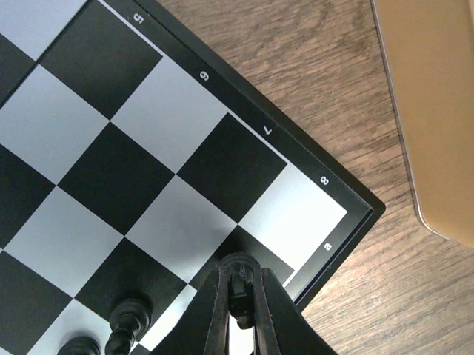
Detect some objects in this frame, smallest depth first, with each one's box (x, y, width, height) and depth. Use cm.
tan rectangular tray: [373, 0, 101, 246], 10.7 cm
black and white chessboard: [0, 0, 383, 355], 11.1 cm

